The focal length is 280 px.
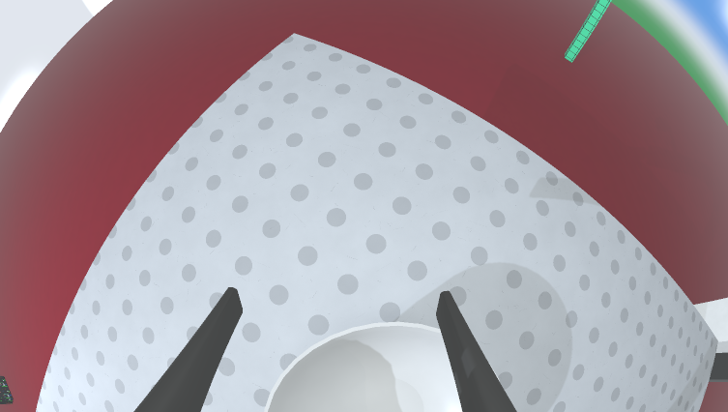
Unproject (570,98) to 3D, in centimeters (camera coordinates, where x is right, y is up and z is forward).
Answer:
(112.0, 58.1, 117.1)

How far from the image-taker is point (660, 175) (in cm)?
103.6

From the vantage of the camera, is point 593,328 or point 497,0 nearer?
point 593,328

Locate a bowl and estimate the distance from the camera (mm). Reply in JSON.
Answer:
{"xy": [368, 389], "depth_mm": 228}

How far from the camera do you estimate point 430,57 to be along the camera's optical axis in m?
1.207

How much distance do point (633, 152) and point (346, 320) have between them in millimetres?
1806

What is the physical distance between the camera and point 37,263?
0.792 metres

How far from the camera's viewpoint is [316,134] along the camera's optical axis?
328 millimetres

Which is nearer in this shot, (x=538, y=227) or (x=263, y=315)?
(x=263, y=315)

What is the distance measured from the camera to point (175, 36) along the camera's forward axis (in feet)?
4.402

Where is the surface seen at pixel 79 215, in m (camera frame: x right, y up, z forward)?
(-1.413, -0.039, 0.903)

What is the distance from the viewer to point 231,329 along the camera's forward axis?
112mm

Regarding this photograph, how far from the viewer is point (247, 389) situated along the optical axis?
0.742ft

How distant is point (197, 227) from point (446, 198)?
28.2 cm

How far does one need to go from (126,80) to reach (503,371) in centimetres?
214.0

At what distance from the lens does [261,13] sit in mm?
1368

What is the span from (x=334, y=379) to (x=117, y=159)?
4.837ft
